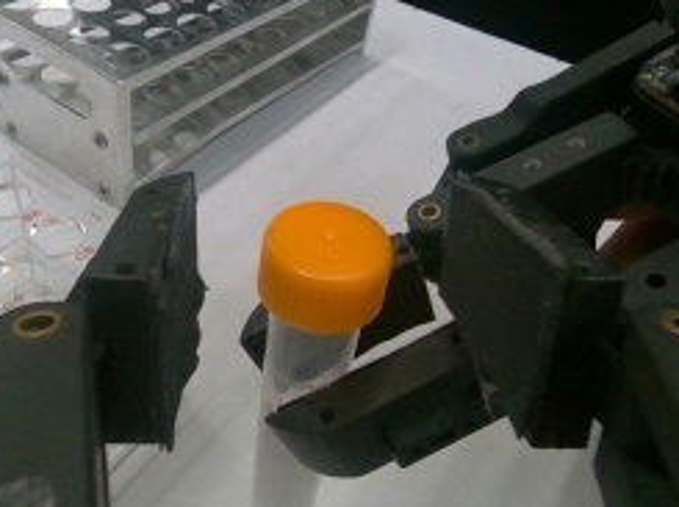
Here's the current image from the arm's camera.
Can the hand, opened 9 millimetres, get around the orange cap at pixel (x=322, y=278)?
No.

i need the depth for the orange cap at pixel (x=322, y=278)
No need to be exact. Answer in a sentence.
Along the camera's viewing axis, the orange cap at pixel (x=322, y=278) is 90 millimetres out.

